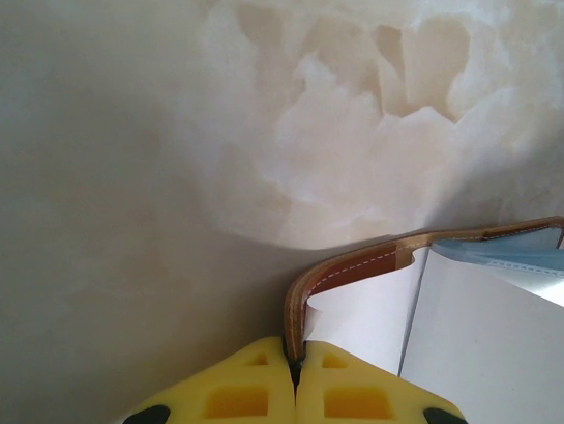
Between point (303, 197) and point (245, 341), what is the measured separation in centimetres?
3.8

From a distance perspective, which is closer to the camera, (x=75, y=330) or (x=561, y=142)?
(x=75, y=330)

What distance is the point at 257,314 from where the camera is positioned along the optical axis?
0.100 m

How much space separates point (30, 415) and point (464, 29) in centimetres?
13.5

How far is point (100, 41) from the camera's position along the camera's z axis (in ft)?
0.203

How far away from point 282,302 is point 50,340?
0.051 meters

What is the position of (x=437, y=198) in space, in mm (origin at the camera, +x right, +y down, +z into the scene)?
(51, -4, 131)

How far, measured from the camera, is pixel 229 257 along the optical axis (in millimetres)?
89

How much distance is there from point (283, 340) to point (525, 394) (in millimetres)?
69

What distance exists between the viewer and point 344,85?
92 mm

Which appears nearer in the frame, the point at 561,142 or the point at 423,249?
the point at 423,249

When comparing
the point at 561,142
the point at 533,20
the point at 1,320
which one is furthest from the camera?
the point at 561,142

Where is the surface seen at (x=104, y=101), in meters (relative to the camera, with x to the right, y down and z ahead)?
(-0.028, -0.017, 0.065)

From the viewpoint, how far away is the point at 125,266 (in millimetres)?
76

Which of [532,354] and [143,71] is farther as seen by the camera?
[532,354]

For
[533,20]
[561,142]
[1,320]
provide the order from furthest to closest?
[561,142] > [533,20] > [1,320]

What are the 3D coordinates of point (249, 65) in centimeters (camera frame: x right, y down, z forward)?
(-0.6, -2.8, 7.7)

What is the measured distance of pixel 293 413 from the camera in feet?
0.203

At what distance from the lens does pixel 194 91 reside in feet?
0.238

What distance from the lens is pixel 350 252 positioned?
0.366ft

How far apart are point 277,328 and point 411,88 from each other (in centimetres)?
7.2

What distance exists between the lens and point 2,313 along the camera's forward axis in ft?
0.216
